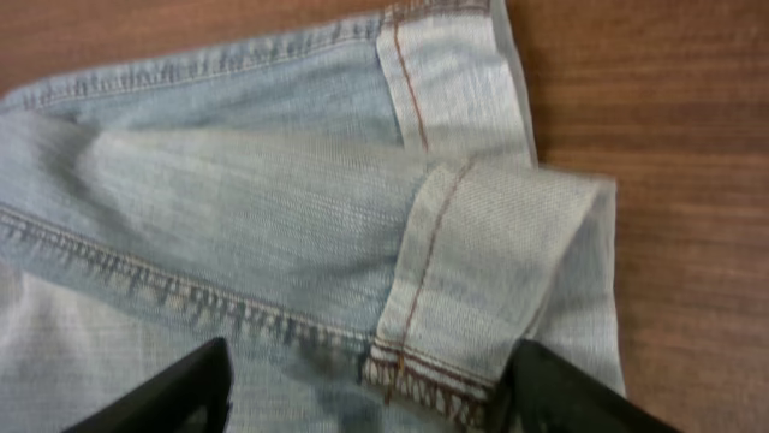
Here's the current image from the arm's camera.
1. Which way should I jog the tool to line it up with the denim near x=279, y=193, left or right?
left
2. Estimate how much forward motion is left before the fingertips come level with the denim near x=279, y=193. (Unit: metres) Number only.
0.042
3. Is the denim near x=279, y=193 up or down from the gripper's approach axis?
up
